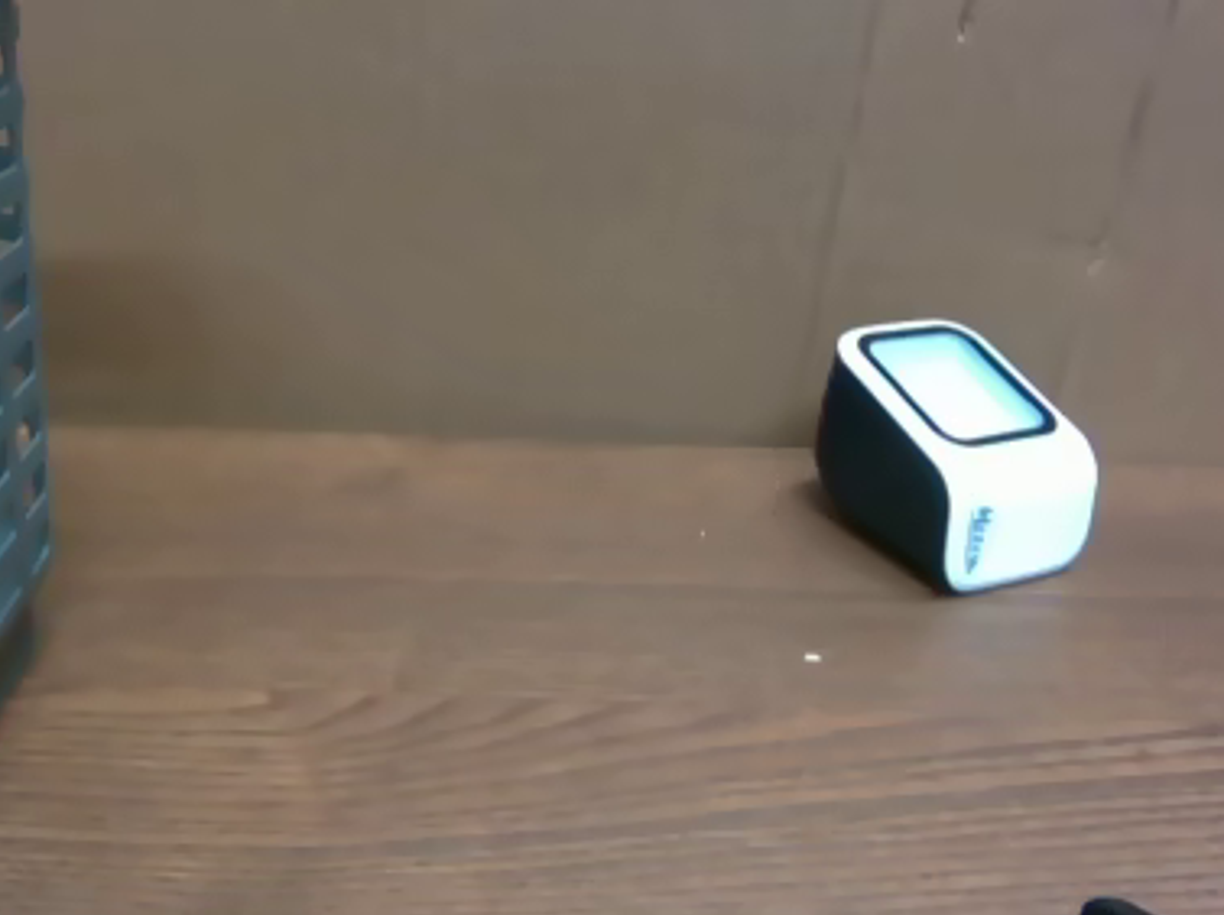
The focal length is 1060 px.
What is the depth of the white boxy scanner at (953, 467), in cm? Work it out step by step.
True span ≈ 14.5 cm
Endpoints: (836, 356), (1062, 571)
Span in the image = √((1062 - 836)² + (571 - 356)²) = 312 px
Depth = focal length · true span / span in the image = 1060 · 14.5 / 312 = 49.3 cm
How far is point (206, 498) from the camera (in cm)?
54.4
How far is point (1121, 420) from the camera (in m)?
0.616
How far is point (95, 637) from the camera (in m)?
0.432
